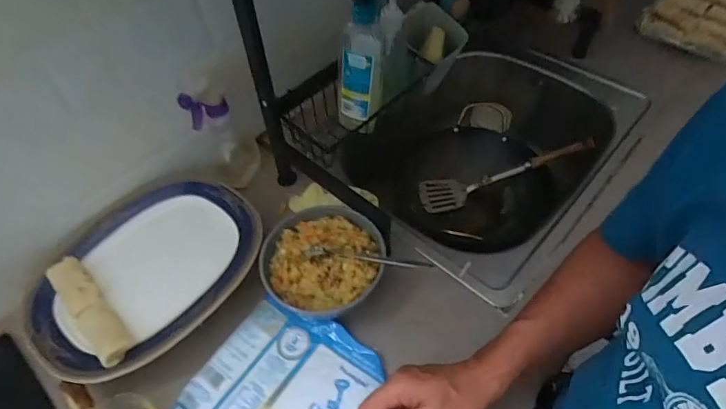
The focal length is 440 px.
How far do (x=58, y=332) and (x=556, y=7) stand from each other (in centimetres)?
94.9

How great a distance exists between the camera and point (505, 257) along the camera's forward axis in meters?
0.642

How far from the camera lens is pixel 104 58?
1.766ft

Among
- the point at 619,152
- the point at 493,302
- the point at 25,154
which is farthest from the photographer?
the point at 619,152

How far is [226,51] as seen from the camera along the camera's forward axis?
24.19 inches

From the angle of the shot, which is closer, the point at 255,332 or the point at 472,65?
the point at 255,332

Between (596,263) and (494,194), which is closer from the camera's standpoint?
(596,263)

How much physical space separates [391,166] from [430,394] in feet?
1.863

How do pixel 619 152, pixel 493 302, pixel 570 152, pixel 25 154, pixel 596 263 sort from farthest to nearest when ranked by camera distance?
pixel 570 152, pixel 619 152, pixel 493 302, pixel 25 154, pixel 596 263

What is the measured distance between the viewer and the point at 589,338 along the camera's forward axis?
0.435 metres

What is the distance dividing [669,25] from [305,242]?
2.820ft

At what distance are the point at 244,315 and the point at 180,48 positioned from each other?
1.178 ft

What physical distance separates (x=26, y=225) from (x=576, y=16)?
96.1 centimetres

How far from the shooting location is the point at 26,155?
1.660 ft

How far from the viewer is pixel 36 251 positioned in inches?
22.23

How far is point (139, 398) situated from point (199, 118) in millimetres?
358

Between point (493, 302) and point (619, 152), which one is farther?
point (619, 152)

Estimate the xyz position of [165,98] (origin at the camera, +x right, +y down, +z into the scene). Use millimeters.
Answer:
(-266, -142, 601)

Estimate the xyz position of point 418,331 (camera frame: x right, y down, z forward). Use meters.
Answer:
(0.074, 0.167, 0.575)

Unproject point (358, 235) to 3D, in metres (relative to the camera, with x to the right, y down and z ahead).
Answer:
(-0.005, 0.042, 0.593)

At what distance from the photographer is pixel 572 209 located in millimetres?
691

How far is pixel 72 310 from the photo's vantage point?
1.787 feet

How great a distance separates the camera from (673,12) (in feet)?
2.913
